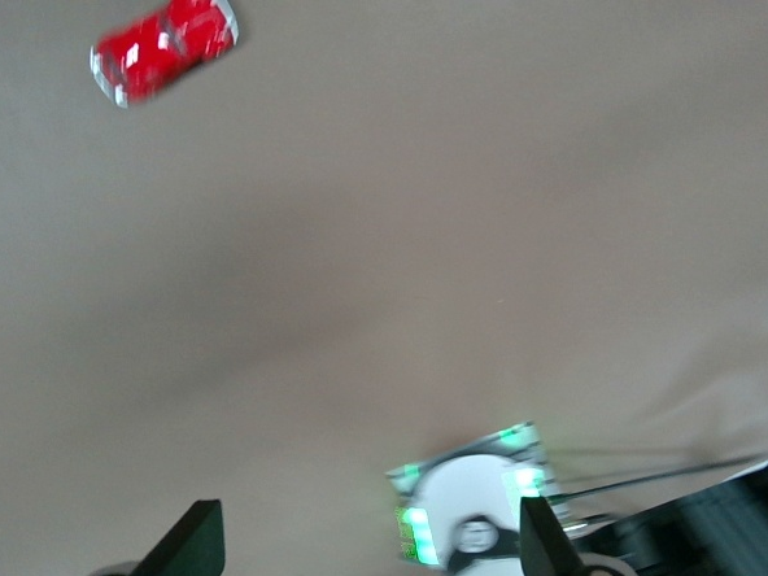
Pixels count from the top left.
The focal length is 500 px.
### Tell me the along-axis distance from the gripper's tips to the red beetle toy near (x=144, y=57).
25.5 centimetres

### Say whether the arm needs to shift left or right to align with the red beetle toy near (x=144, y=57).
left

